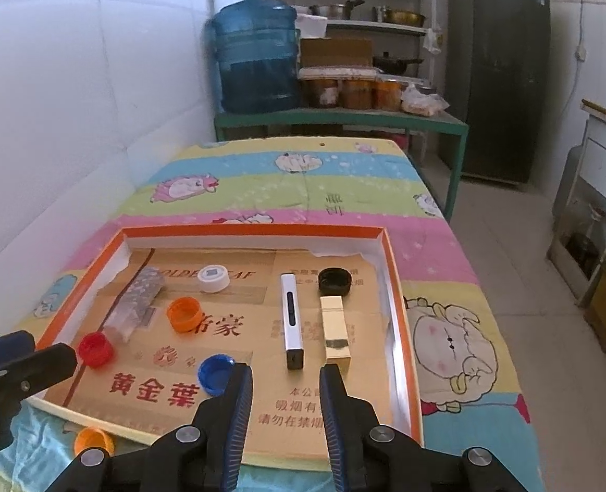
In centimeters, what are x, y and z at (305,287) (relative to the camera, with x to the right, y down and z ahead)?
(0.2, 3.8, 29.4)

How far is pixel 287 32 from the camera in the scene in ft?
2.790

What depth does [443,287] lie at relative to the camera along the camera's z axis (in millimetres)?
296

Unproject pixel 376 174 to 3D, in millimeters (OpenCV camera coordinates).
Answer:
(125, -123, 529)

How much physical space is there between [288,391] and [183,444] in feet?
0.498

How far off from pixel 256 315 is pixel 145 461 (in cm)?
20.8

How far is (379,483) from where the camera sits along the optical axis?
5.8cm

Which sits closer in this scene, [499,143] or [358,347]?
[358,347]

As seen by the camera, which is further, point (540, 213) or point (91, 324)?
point (540, 213)

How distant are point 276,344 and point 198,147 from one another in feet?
2.030

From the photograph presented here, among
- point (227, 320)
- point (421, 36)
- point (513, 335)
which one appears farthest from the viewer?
point (421, 36)

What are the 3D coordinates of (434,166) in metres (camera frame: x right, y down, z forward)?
(0.896, -0.566, 2.039)

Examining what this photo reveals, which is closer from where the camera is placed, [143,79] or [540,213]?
[143,79]

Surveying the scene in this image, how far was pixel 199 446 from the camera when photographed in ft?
0.216

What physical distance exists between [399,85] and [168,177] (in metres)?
0.803

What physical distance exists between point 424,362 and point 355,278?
0.349ft

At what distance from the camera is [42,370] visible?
0.346 ft

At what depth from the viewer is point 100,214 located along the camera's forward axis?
1.442ft

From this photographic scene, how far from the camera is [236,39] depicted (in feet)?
2.764

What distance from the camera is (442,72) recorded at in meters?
1.748

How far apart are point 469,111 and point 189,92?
1599 mm

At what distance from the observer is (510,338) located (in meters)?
0.869

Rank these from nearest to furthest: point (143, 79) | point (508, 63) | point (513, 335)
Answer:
point (143, 79)
point (513, 335)
point (508, 63)
